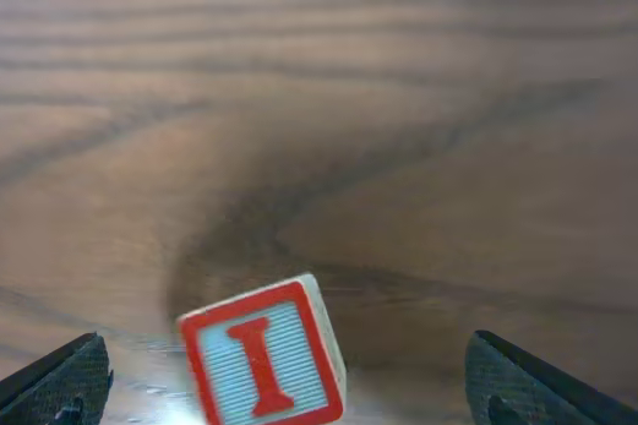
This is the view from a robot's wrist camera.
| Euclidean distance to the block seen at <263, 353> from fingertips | 1.3 cm. |
